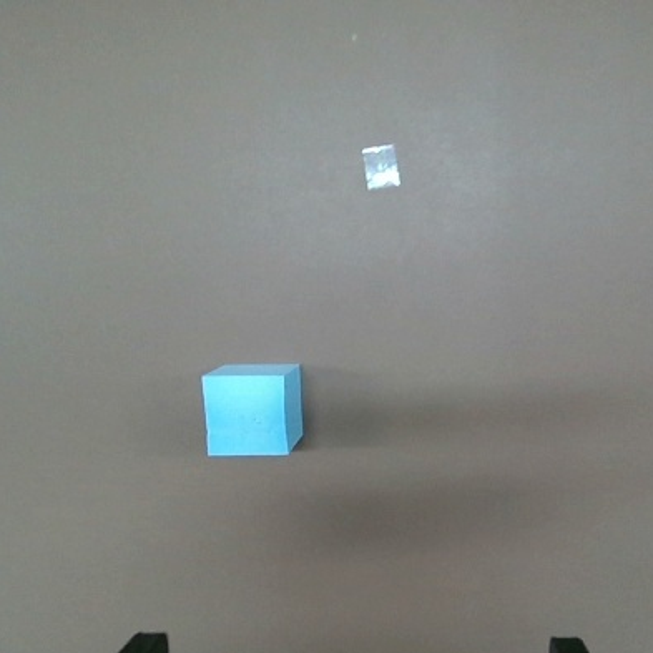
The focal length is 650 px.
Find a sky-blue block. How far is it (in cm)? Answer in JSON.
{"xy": [251, 397], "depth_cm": 46.7}
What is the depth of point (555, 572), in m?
0.56
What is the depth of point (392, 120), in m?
0.48
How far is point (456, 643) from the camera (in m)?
0.58
